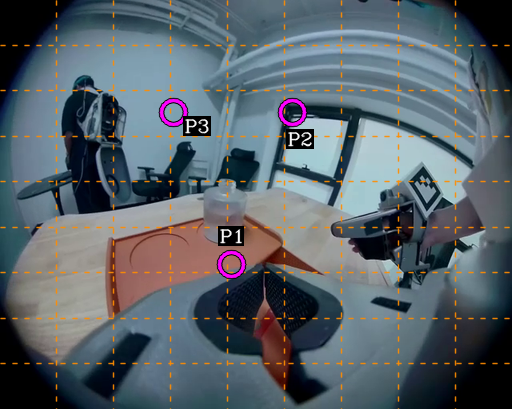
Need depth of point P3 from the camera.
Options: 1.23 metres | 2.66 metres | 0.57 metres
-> 1.23 metres
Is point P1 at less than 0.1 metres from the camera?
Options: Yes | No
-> No
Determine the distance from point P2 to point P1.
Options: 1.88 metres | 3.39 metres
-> 1.88 metres
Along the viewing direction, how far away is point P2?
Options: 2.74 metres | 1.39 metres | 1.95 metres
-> 1.39 metres
